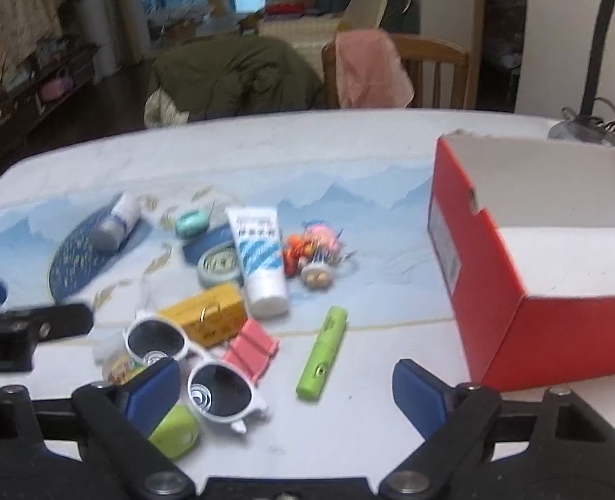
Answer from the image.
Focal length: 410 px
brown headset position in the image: brown headset not visible
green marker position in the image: 322,353
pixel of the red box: 573,334
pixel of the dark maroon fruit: not in frame
